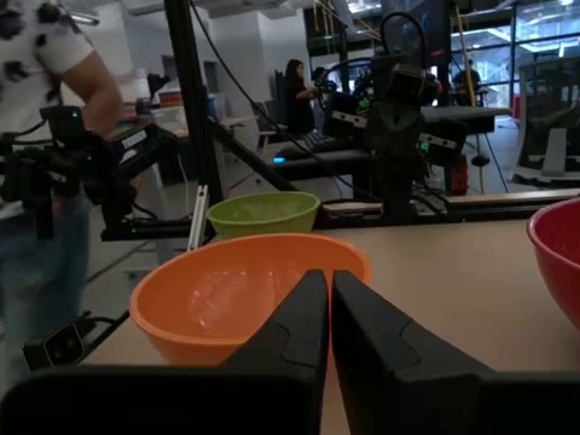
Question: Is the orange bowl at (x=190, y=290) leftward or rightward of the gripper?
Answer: left

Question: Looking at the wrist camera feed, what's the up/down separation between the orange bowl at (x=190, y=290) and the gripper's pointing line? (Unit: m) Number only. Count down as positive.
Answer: 0.15

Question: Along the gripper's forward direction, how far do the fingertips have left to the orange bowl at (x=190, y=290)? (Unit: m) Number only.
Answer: 0.25

